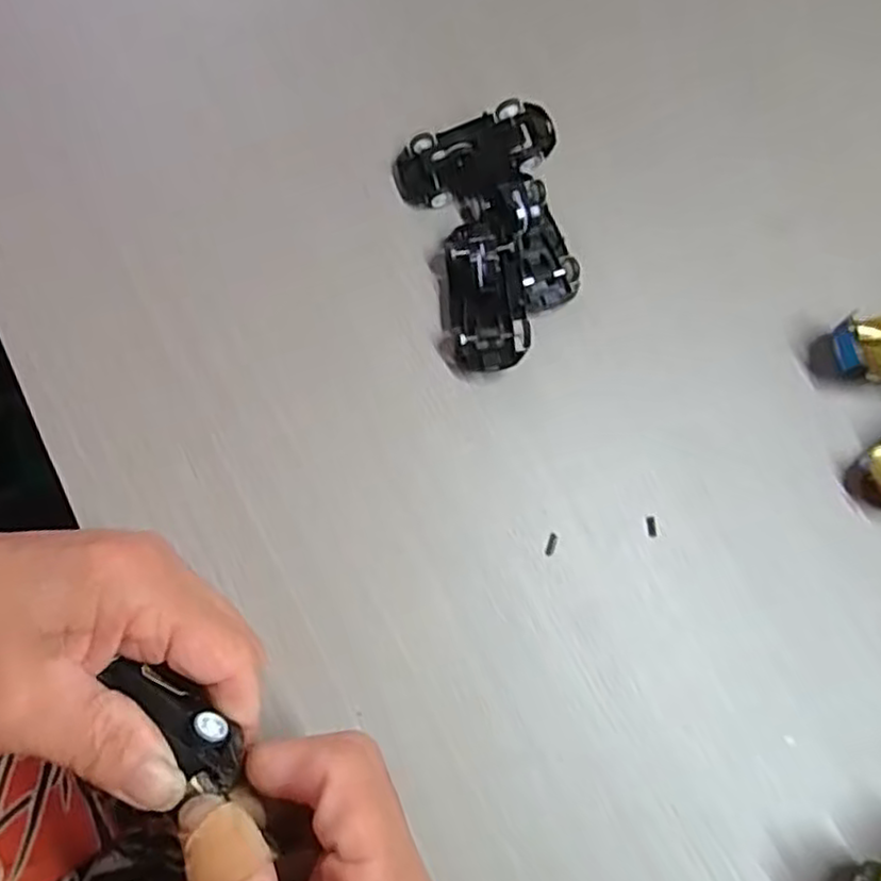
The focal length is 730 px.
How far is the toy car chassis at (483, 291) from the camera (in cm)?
29.1
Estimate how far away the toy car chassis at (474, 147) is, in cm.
30.6
